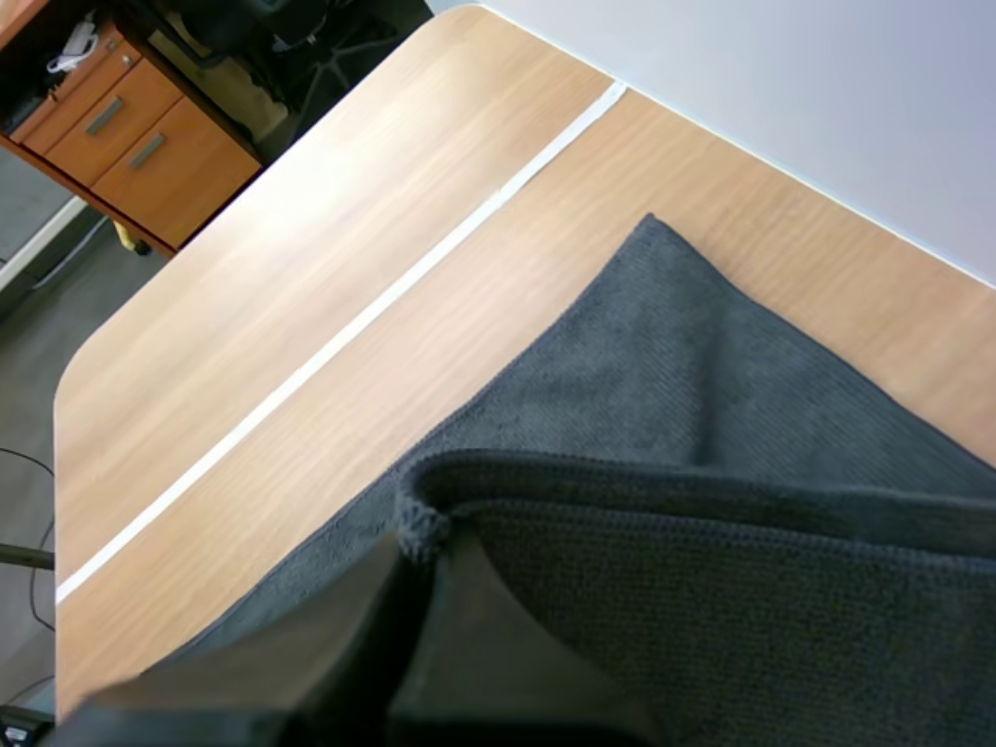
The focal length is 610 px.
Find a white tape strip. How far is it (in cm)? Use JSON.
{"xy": [617, 89], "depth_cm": 32.0}
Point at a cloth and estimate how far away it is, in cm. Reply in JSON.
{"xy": [825, 615], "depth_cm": 14.1}
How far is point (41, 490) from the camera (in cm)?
164.9
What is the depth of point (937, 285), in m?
0.203
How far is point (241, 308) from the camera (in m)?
0.402
